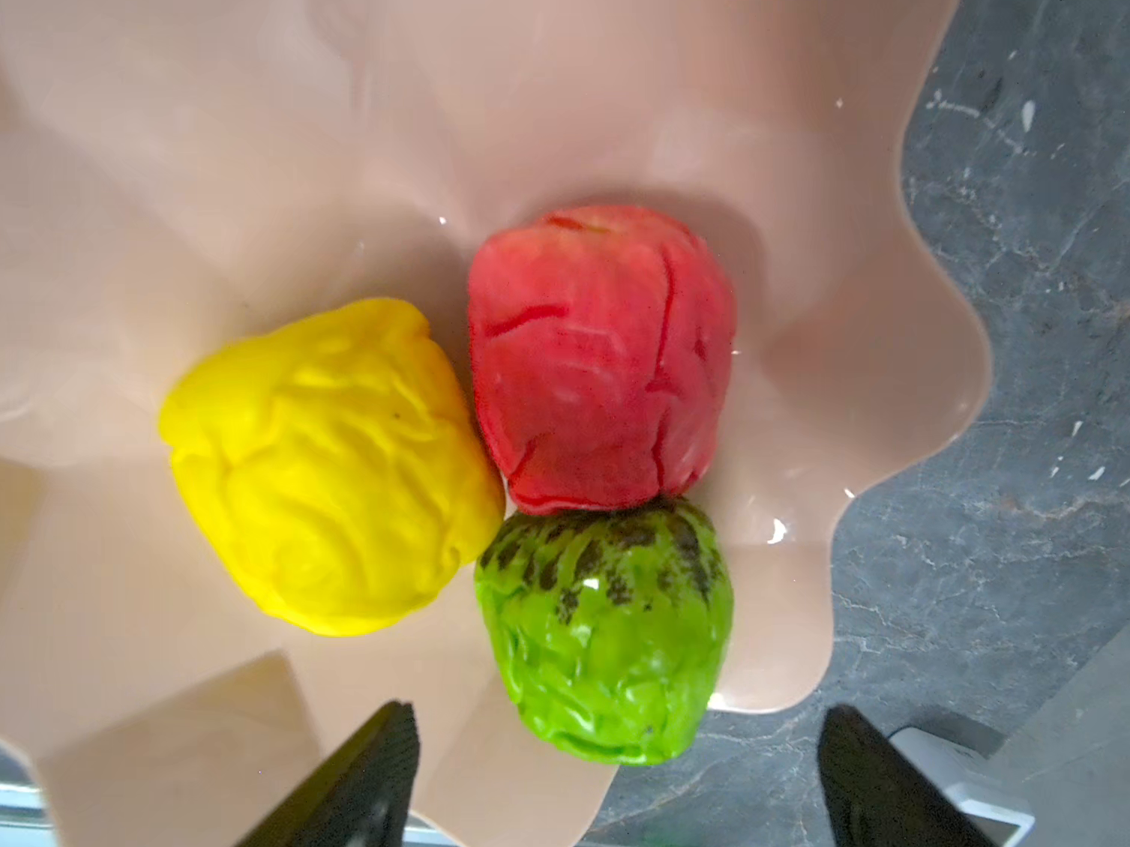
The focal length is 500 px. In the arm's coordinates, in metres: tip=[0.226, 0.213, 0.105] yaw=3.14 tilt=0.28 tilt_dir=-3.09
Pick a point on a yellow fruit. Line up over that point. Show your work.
Yellow fruit: pixel (331, 463)
Spot straight below the gripper: (602, 679)
Offset right in the picture ≈ -0.045 m
Offset up in the picture ≈ 0.041 m
Picture right, in the arm's axes = (cos(yaw), sin(yaw)) = (cos(3.14), sin(3.14)) = (-1.000, 0.002)
Picture up, in the arm's axes = (-sin(yaw), cos(yaw)) = (-0.002, -1.000)
Move = offset right · picture right + offset up · picture up = -0.045 · (-1.000, 0.002) + 0.041 · (-0.002, -1.000) = (0.045, -0.041) m
Target = tip + move = (0.226, 0.213) + (0.045, -0.041) = (0.271, 0.172) m
Distance to move = √(0.045² + (-0.041)²) = 0.061 m
Lined up before moving (within 0.02 m)? 0.061 ≥ 0.02, so no
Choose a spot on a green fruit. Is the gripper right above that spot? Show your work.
Green fruit: pixel (603, 635)
Spot straight below the gripper: (602, 679)
Offset right in the picture ≈ 0.001 m
Offset up in the picture ≈ 0.008 m
Picture right, in the arm's axes = (cos(yaw), sin(yaw)) = (cos(3.14), sin(3.14)) = (-1.000, 0.002)
Picture up, in the arm's axes = (-sin(yaw), cos(yaw)) = (-0.002, -1.000)
Move = offset right · picture right + offset up · picture up = 0.001 · (-1.000, 0.002) + 0.008 · (-0.002, -1.000) = (-0.001, -0.008) m
Target = tip + move = (0.226, 0.213) + (-0.001, -0.008) = (0.225, 0.205) m
Distance to move = √((-0.001)² + (-0.008)²) = 0.008 m
Lined up (within 0.02 m)? 0.008 < 0.02, so yes
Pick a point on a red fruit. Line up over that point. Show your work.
Red fruit: pixel (603, 362)
Spot straight below the gripper: (602, 679)
Offset right in the picture ≈ 0.006 m
Offset up in the picture ≈ 0.056 m
Picture right, in the arm's axes = (cos(yaw), sin(yaw)) = (cos(3.14), sin(3.14)) = (-1.000, 0.002)
Picture up, in the arm's axes = (-sin(yaw), cos(yaw)) = (-0.002, -1.000)
Move = offset right · picture right + offset up · picture up = 0.006 · (-1.000, 0.002) + 0.056 · (-0.002, -1.000) = (-0.006, -0.056) m
Target = tip + move = (0.226, 0.213) + (-0.006, -0.056) = (0.220, 0.157) m
Distance to move = √((-0.006)² + (-0.056)²) = 0.056 m
Lined up before moving (within 0.02 m)? 0.056 ≥ 0.02, so no
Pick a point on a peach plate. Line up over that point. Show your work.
Peach plate: pixel (245, 145)
Spot straight below the gripper: (602, 679)
Offset right in the picture ≈ -0.059 m
Offset up in the picture ≈ 0.093 m
Picture right, in the arm's axes = (cos(yaw), sin(yaw)) = (cos(3.14), sin(3.14)) = (-1.000, 0.002)
Picture up, in the arm's axes = (-sin(yaw), cos(yaw)) = (-0.002, -1.000)
Move = offset right · picture right + offset up · picture up = -0.059 · (-1.000, 0.002) + 0.093 · (-0.002, -1.000) = (0.059, -0.093) m
Target = tip + move = (0.226, 0.213) + (0.059, -0.093) = (0.285, 0.120) m
Distance to move = √(0.059² + (-0.093)²) = 0.110 m
Lined up before moving (within 0.02 m)? 0.110 ≥ 0.02, so no
